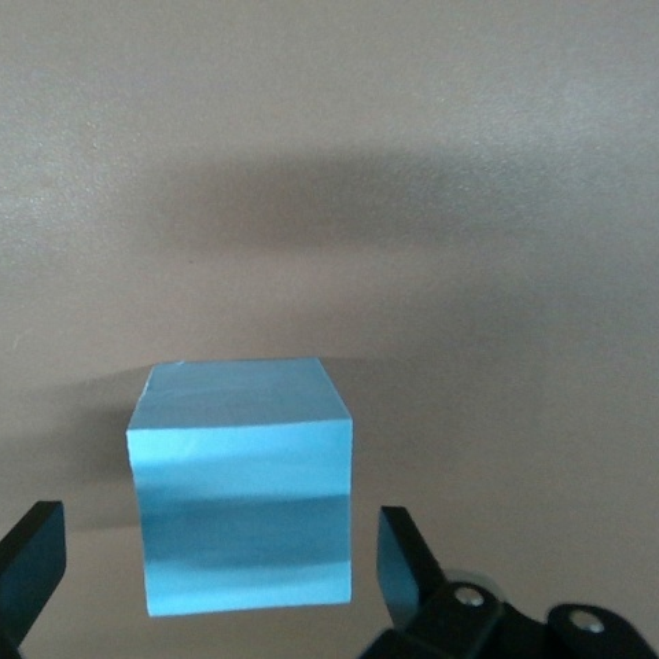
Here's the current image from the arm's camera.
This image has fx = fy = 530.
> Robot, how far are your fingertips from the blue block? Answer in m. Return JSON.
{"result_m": 0.041}
